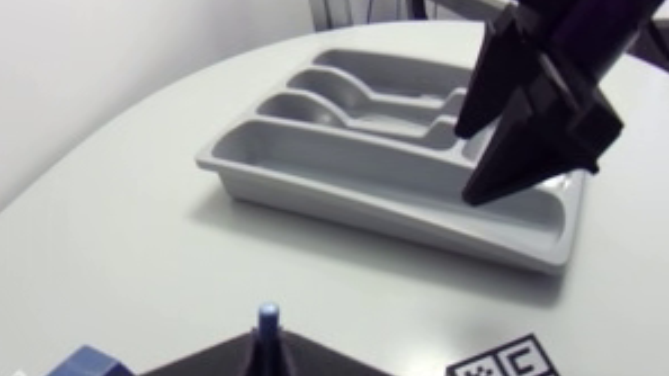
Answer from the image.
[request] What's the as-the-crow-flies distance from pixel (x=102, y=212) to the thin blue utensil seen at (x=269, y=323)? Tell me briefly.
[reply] That's roughly 50.8 centimetres.
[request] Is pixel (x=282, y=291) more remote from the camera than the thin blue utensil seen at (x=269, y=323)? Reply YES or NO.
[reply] YES
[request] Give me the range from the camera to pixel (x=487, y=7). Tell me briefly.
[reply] 103.4 centimetres or so.
